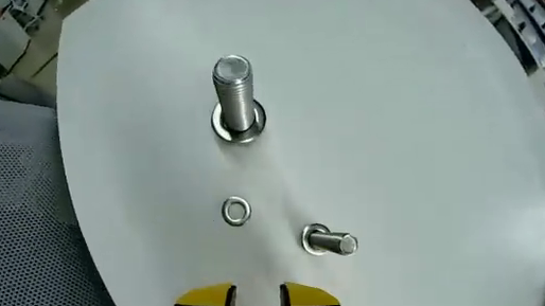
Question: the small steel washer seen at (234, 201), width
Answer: 0.8 in.

